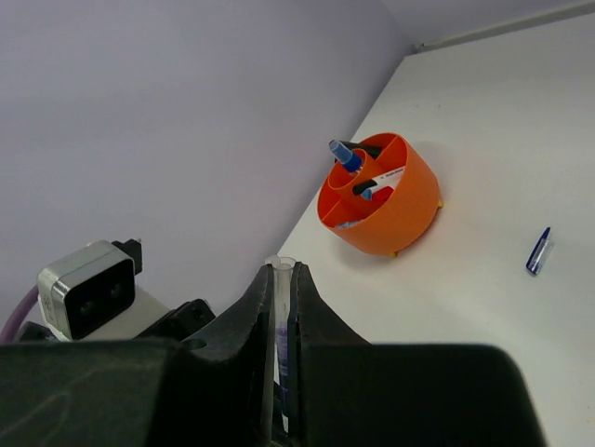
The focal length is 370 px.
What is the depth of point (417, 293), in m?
0.430
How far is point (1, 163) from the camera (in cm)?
52.0
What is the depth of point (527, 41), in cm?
50.9
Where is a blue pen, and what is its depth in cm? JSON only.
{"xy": [535, 261], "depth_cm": 34.5}
